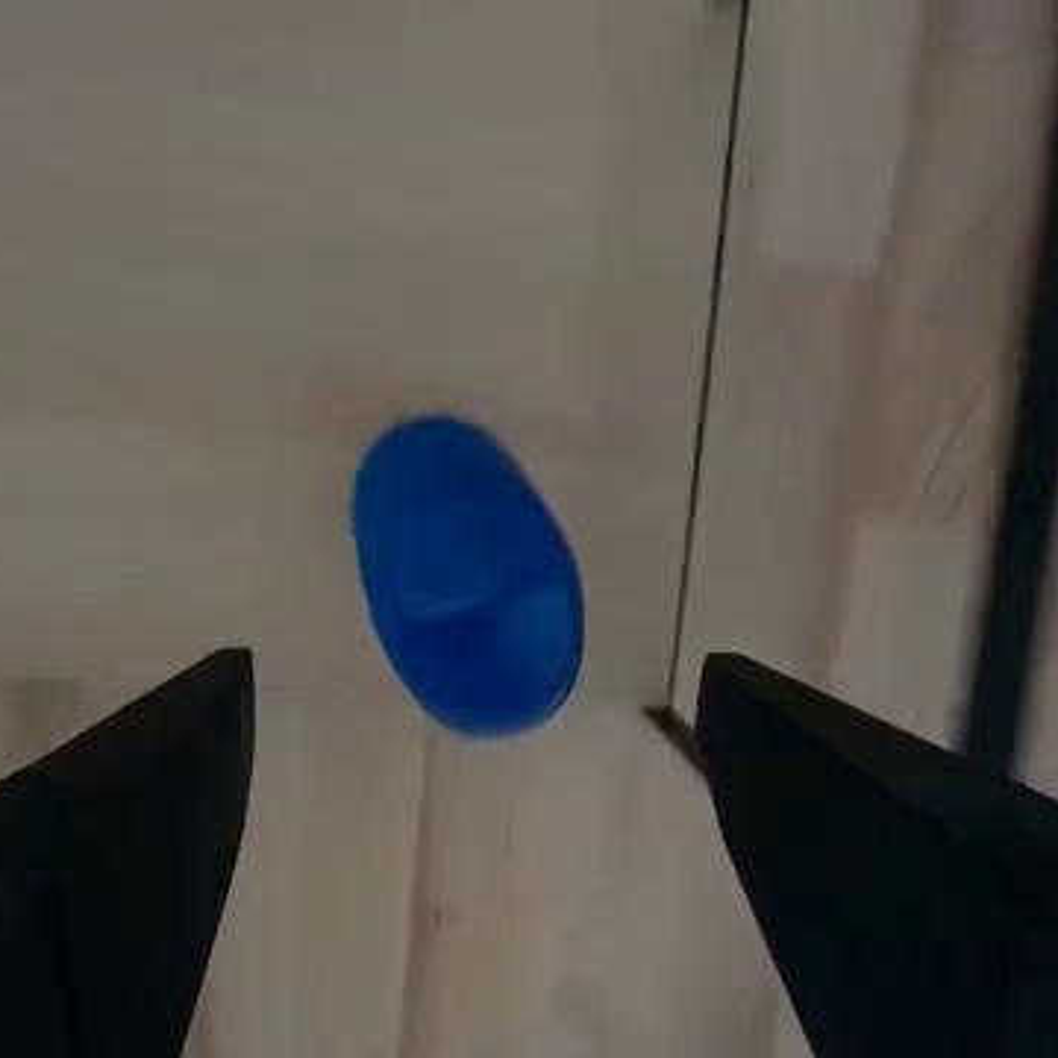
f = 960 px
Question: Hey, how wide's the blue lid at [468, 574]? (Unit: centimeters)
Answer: 4.1

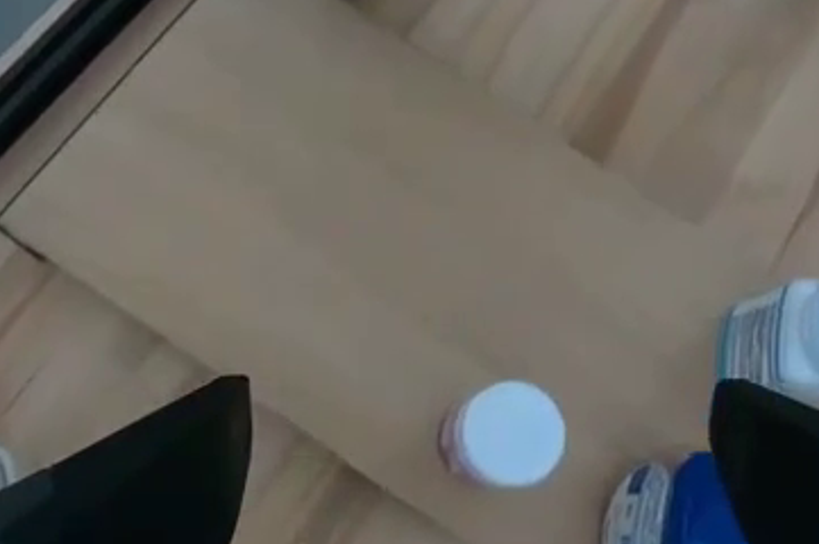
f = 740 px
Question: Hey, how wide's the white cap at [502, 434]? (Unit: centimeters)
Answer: 3.9

